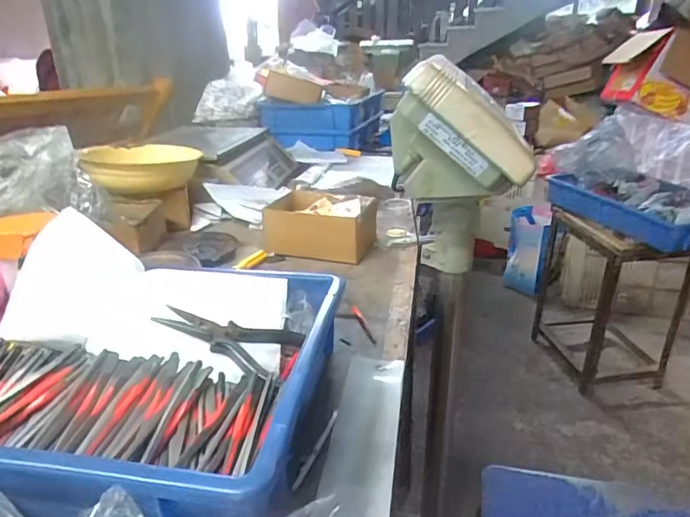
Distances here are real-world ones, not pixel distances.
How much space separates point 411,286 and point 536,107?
2.370 m

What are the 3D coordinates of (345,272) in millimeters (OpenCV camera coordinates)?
(1, 20, 719)

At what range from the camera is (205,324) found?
1.560 ft

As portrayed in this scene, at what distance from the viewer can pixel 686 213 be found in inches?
45.02

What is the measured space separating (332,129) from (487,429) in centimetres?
89.9

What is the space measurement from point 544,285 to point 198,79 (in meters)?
1.483

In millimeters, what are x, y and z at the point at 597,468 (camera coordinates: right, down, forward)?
(598, 498, 1198)

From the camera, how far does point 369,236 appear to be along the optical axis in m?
0.795

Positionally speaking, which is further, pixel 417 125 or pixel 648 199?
pixel 648 199

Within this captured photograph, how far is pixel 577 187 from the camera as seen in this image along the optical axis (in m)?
1.341

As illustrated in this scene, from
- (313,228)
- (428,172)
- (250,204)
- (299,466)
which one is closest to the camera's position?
(299,466)

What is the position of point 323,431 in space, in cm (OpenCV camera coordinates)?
(-1.8, 14.3, 41.8)

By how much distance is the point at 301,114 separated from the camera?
1.349 metres

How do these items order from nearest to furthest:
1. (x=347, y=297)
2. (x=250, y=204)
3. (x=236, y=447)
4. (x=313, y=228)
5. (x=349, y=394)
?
(x=236, y=447)
(x=349, y=394)
(x=347, y=297)
(x=313, y=228)
(x=250, y=204)

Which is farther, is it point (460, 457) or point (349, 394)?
point (460, 457)

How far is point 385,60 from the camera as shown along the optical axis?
256.5 centimetres

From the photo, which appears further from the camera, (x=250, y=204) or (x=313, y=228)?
(x=250, y=204)

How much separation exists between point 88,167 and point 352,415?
0.572 meters

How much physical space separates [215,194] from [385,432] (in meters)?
0.582

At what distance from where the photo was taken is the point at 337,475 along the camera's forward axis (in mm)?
372

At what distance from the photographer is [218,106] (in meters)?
1.338

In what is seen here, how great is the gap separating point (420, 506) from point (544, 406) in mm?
538

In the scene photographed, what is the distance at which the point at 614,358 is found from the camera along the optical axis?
1561mm
